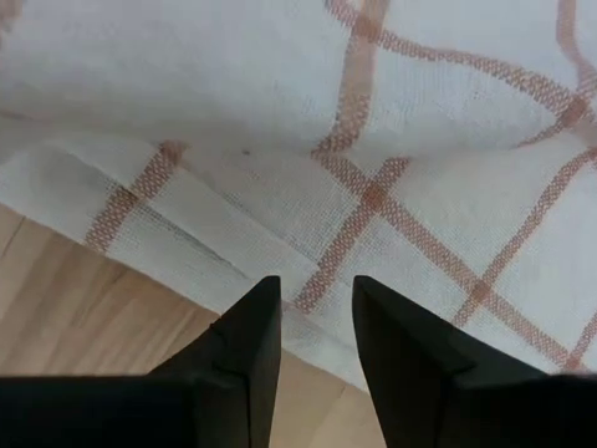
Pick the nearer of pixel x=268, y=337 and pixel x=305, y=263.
pixel x=268, y=337

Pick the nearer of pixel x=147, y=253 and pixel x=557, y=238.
pixel x=147, y=253

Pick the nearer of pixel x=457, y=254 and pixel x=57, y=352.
pixel x=57, y=352

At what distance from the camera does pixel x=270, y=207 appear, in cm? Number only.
12.9

